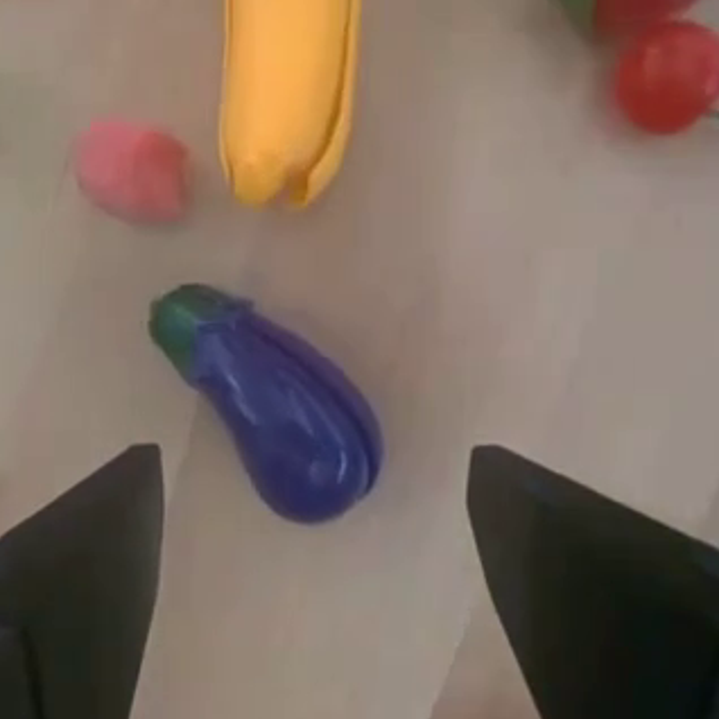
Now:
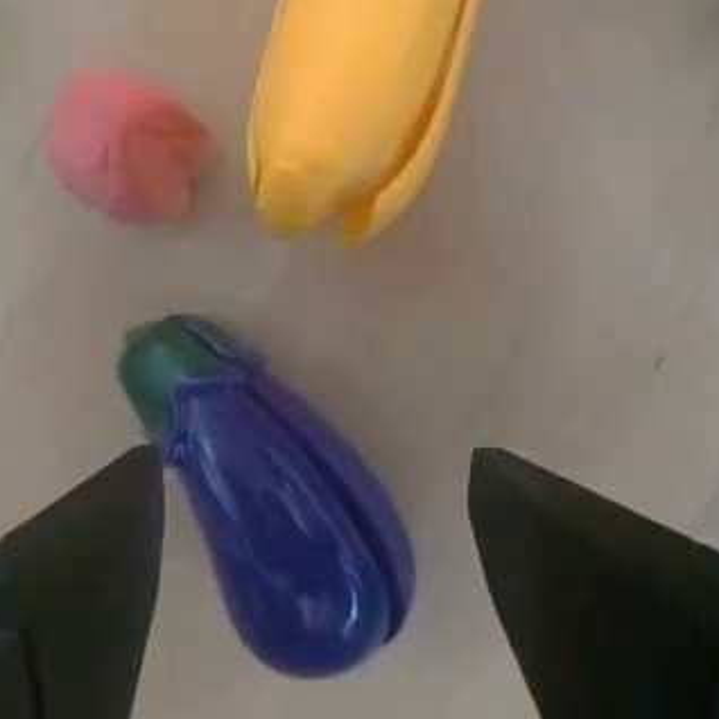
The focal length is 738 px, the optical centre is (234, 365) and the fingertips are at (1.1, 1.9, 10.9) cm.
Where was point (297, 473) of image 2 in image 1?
[297, 381]
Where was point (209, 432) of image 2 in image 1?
[226, 362]
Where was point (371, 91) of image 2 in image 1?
[297, 102]
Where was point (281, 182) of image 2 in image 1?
[247, 171]
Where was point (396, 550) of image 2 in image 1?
[368, 423]
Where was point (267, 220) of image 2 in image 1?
[242, 200]
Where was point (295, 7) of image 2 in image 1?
[239, 56]
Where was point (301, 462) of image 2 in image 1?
[294, 371]
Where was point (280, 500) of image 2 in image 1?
[286, 402]
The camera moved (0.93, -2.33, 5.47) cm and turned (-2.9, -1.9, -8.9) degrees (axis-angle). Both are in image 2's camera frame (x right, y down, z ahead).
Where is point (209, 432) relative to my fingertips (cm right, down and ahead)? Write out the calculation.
Same point in image 1: (226, 362)
Lens distortion: small
Without the rotation = (226, 362) rotated by (2.9, 1.9, 8.9) degrees = (254, 325)
Shift in y = 325 - 432 = -107 px
Pixels from centre = 325 - 365 = -40 px
Depth = (focal length * move down - pixels from centre * move ahead) / shift = (738 * (-2.33) - (-40) * 5.47) / (-107) = (-1719.54 - (-218.8)) / (-107) = -1500.74 / (-107) = 14.0 cm
Right of the camera = (x - centre x) * depth / focal length = (209 - 234) * 14.0 / 738 = -0.5 cm
Down from the camera = (y - centre y) * depth / focal length = (432 - 365) * 14.0 / 738 = 1.3 cm
Offset = (right, down, depth) - fingertips = (-0.5, 1.3, 14.0) - (1.1, 1.9, 10.9) = (-1.6, -0.6, 3.1) cm
Is that point where the fingertips would close? no
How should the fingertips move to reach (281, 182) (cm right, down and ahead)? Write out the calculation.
Same point in image 1: (247, 171)
Lens distortion: small
Without the rotation = (247, 171) rotated by (2.9, 1.9, 8.9) degrees = (305, 137)
Shift in y = 137 - 182 = -45 px
Pixels from centre = 137 - 365 = -228 px
Depth = (focal length * move down - pixels from centre * move ahead) / shift = (738 * (-2.33) - (-228) * 5.47) / (-45) = (-1719.54 - (-1247.16)) / (-45) = -472.38 / (-45) = 10.5 cm
Right of the camera = (x - centre x) * depth / focal length = (281 - 234) * 10.5 / 738 = 0.7 cm
Down from the camera = (y - centre y) * depth / focal length = (182 - 365) * 10.5 / 738 = -2.6 cm
Offset = (right, down, depth) - fingertips = (0.7, -2.6, 10.5) - (1.1, 1.9, 10.9) = (-0.4, -4.5, -0.4) cm
Is that point where the fingertips would close? no
